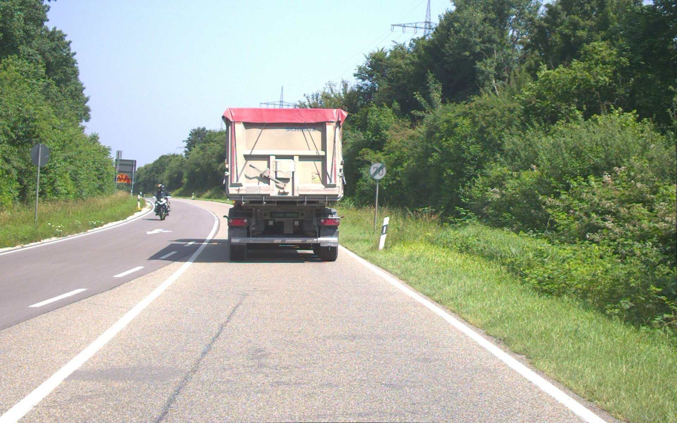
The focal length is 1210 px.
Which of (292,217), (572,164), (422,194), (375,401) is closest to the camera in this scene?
(375,401)

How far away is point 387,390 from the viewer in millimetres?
9546

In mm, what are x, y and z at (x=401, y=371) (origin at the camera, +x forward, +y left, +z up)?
(10642, -575, -1441)

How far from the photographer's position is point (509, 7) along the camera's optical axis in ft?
248

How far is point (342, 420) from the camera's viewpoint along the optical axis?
27.4 ft

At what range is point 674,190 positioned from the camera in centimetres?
2375

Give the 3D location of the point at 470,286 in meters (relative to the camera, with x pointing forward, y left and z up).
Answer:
(19.15, -2.13, -1.25)

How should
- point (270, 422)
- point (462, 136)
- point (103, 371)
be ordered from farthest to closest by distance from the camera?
point (462, 136) > point (103, 371) > point (270, 422)

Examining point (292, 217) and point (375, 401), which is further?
point (292, 217)

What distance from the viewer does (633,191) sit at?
2618 cm

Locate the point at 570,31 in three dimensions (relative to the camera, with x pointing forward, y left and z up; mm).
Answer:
(59165, -11473, 8533)

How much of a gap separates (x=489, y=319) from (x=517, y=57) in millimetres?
65314

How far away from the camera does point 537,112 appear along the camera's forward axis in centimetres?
4642

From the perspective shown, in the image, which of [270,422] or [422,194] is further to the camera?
[422,194]

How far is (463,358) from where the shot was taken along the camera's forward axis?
11.5 metres

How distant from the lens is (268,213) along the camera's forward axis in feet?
85.4

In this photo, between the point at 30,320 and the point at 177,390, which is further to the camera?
the point at 30,320

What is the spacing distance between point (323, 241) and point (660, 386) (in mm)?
17203

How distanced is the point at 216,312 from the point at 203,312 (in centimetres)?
17

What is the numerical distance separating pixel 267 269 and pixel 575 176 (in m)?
9.96

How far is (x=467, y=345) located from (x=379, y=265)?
13.9 meters

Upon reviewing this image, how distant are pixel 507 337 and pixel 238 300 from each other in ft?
17.6

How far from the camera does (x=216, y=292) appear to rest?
18.9 m
